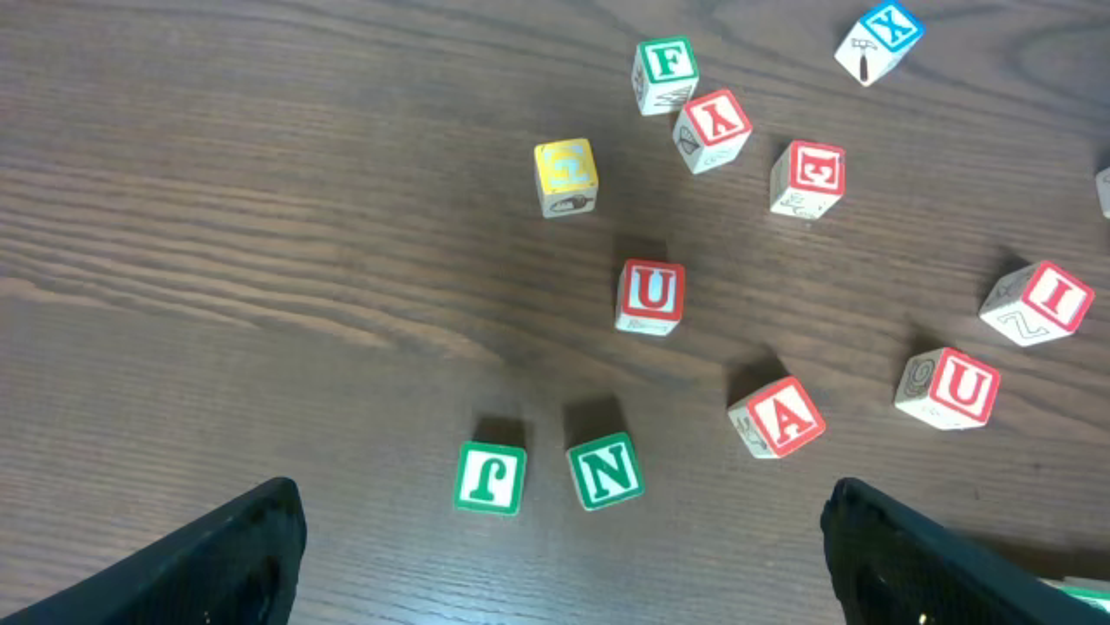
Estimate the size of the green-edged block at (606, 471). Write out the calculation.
True size ~ 3.0 cm
Opposite edges: (574, 482), (637, 461)
Size in pixels = sqrt((637 - 574)**2 + (482 - 461)**2) = 66 px
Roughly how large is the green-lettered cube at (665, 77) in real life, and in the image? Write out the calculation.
True size ~ 4.1 cm
Opposite edges: (658, 41), (672, 112)
Size in pixels = sqrt((672 - 658)**2 + (112 - 41)**2) = 72 px
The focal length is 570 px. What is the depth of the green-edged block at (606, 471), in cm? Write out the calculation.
Depth = focal length * true size / size in pixels = 570 * 3.0 / 66 = 25.9 cm
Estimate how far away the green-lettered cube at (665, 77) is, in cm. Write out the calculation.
Depth = focal length * true size / size in pixels = 570 * 4.1 / 72 = 32.5 cm
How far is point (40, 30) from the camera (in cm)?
35.6
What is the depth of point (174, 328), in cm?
30.4
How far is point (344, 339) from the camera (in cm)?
30.5
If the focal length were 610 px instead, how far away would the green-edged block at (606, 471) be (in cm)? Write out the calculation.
Depth = focal length * true size / size in pixels = 610 * 3.0 / 66 = 27.7 cm
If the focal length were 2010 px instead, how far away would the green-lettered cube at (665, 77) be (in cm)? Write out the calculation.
Depth = focal length * true size / size in pixels = 2010 * 4.1 / 72 = 114.5 cm
